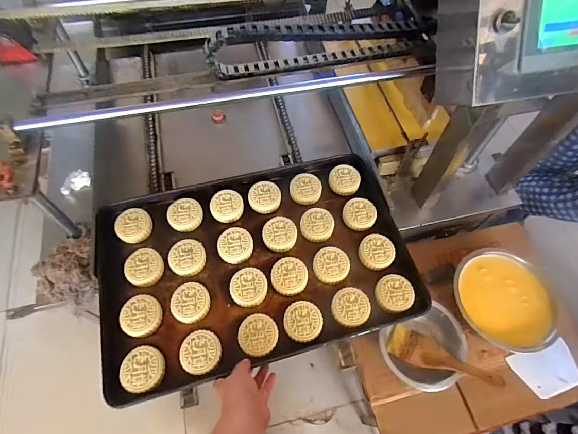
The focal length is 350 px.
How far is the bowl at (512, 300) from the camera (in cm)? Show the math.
Edge pixels: (504, 250), (504, 350)
Physical span across the line of sight ~ 22.8 cm
Apparent span = 350 - 250 = 100 px
Distance = focal length * physical span / apparent span = 350 * 22.8 / 100 = 79.8 cm
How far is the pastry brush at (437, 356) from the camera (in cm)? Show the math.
Edge pixels: (388, 339), (504, 385)
Physical span across the line of sight ~ 26.4 cm
Apparent span = sqrt((504 - 388)**2 + (385 - 339)**2) = 125 px
Distance = focal length * physical span / apparent span = 350 * 26.4 / 125 = 73.9 cm
